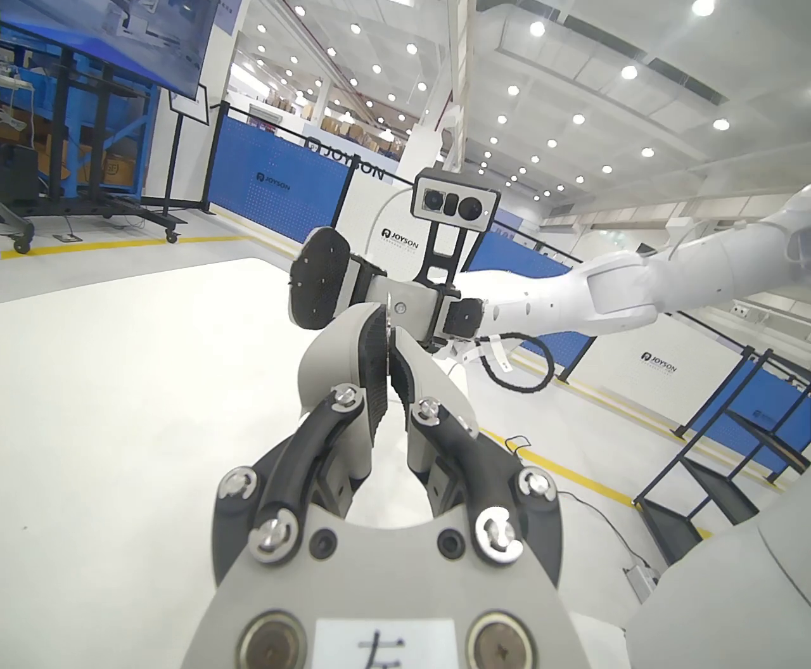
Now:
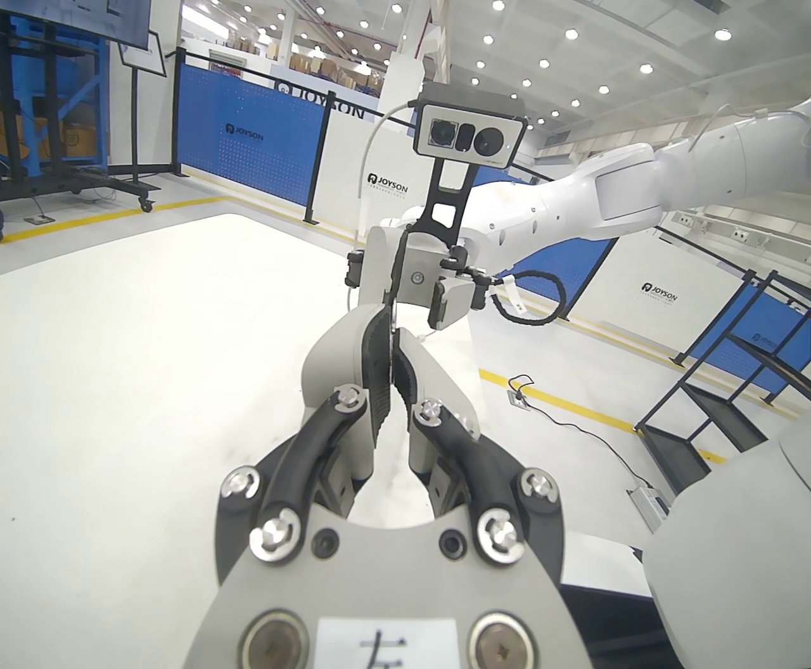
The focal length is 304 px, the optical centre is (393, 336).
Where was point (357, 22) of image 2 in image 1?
[385, 95]
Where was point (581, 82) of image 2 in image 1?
[585, 161]
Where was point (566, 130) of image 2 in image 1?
[570, 203]
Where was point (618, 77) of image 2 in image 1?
[620, 159]
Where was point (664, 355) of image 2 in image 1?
[665, 426]
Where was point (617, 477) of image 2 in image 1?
[614, 553]
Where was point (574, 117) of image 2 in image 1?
[578, 192]
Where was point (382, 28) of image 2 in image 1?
[407, 102]
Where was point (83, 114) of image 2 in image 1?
[126, 148]
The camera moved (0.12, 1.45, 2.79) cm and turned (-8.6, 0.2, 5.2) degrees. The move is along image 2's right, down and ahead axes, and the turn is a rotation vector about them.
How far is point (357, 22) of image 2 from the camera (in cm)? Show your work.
Match in image 1: (385, 95)
Lens distortion: too large to triangulate
Depth ≈ 508.8 cm
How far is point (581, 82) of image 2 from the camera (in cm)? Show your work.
Match in image 1: (585, 161)
Lens distortion: too large to triangulate
Depth ≈ 484.3 cm
